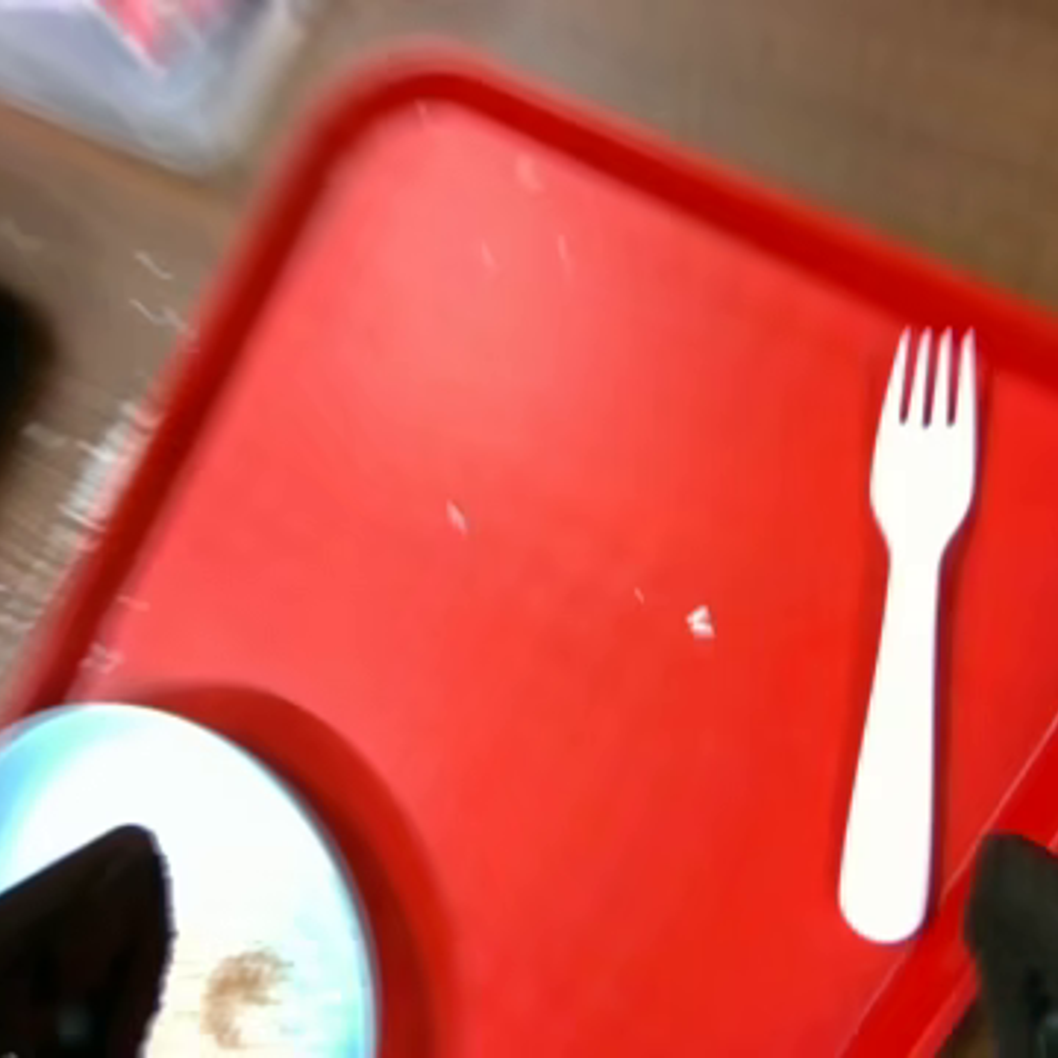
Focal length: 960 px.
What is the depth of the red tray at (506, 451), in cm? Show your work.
Actual span: about 30.0 cm
Edges: (166, 408), (1053, 848)
Span in the image = sqrt((1053 - 166)^2 + (848 - 408)^2) = 990 px
Depth = focal length * actual span / span in the image = 960 * 30.0 / 990 = 29.1 cm
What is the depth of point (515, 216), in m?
0.298
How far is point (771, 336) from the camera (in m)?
0.272
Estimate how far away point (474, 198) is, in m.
0.302
